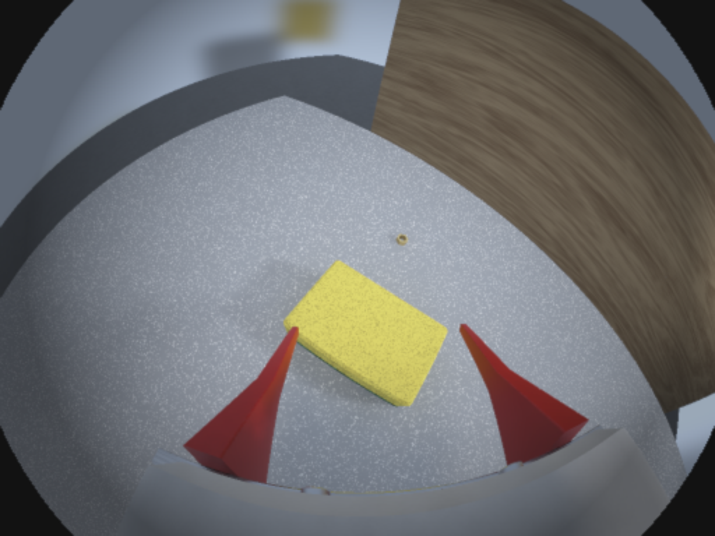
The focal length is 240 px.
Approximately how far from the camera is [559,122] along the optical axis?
344 millimetres

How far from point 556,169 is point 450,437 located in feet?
2.04

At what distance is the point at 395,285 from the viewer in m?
0.20

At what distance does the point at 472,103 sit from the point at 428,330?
0.61 m

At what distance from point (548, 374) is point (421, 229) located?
20.0cm

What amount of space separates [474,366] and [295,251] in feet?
0.58

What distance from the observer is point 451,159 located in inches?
24.41

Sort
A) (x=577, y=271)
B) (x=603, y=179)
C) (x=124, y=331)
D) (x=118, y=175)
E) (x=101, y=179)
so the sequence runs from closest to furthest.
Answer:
(x=124, y=331), (x=118, y=175), (x=603, y=179), (x=577, y=271), (x=101, y=179)

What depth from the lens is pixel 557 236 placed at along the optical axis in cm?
50.9

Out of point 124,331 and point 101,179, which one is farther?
point 101,179

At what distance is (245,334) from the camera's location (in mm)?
158

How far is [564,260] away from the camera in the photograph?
0.53m

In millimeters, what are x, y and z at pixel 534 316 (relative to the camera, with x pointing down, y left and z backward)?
(50, -184, -203)

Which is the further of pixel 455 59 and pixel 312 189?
pixel 455 59

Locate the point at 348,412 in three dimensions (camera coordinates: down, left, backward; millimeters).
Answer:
(95, 6, -141)

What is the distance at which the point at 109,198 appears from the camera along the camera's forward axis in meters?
0.20

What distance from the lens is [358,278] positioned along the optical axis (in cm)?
16.5
